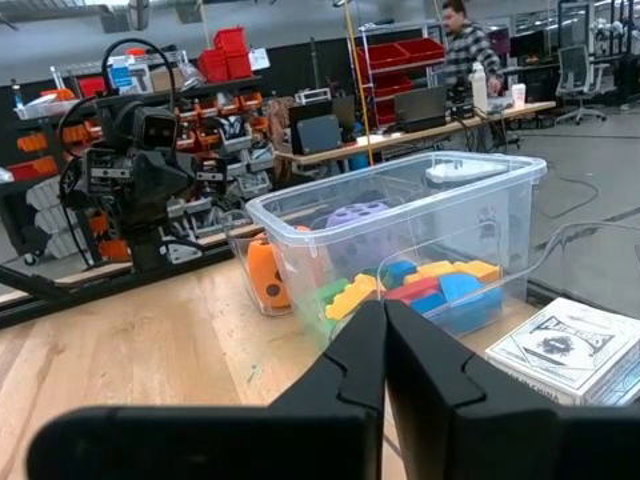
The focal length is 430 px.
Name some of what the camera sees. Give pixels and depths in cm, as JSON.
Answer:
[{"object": "cards", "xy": [583, 343], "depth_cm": 27.2}, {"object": "blocks", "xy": [423, 288], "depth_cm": 36.4}]

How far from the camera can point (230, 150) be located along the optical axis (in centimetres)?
233.2

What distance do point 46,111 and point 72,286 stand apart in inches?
83.99

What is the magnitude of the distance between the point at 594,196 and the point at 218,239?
2.939 metres

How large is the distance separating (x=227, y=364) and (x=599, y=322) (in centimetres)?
33.6

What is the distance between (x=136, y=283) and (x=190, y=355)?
291 mm

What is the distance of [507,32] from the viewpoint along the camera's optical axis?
4795 millimetres

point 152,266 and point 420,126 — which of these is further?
point 420,126

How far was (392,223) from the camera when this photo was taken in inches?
12.58

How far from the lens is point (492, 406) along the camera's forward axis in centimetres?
5.5

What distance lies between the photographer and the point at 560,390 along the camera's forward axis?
244 millimetres

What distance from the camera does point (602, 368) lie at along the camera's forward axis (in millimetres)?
248

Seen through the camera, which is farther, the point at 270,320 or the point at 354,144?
the point at 354,144

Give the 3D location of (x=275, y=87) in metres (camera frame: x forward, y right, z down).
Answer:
(5.180, -0.531, -1.827)

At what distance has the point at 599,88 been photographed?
488.1 centimetres

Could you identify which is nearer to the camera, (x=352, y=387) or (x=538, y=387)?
(x=352, y=387)

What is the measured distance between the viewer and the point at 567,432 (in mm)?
33

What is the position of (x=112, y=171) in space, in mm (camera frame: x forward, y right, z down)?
(532, -252, -83)
